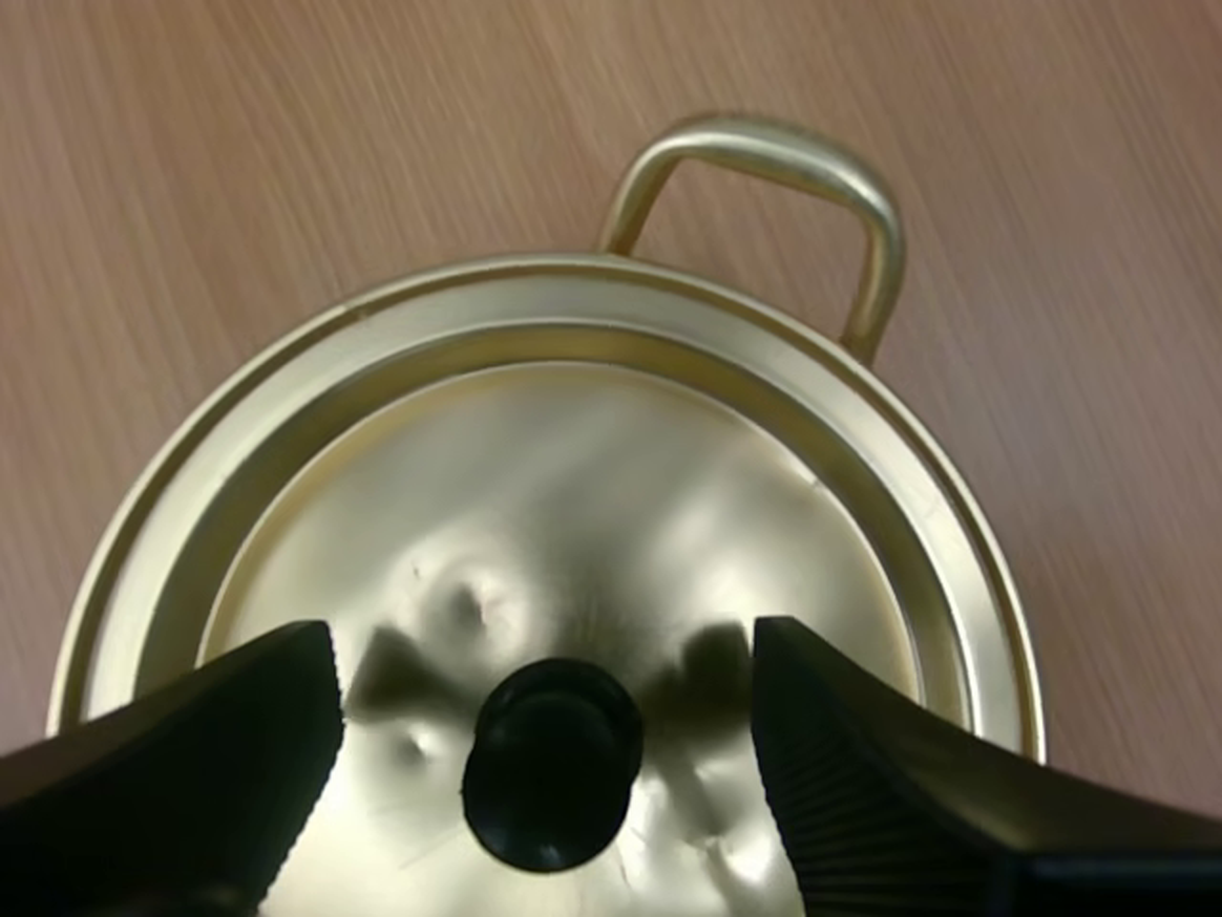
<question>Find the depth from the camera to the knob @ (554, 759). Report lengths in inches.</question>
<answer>Approximately 4.1 inches.</answer>
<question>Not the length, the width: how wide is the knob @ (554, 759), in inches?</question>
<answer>I'd say 0.9 inches.</answer>
